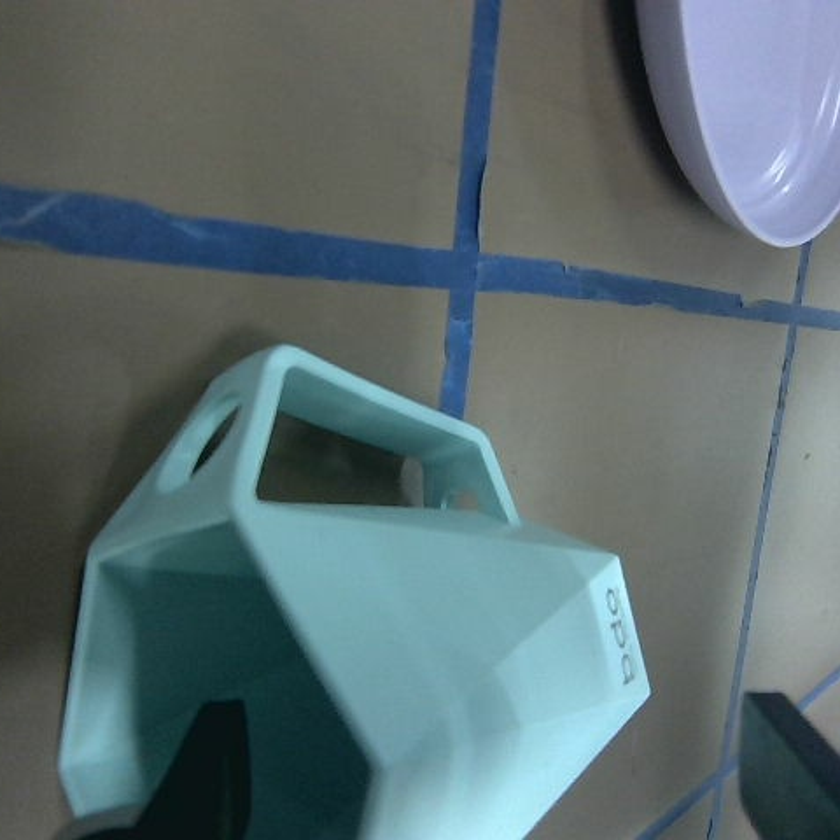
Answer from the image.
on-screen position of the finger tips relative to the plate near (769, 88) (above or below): below
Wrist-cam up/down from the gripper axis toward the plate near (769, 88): up
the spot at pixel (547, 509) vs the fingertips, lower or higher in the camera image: higher
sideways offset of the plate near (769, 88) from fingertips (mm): 118 right
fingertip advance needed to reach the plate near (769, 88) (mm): 174
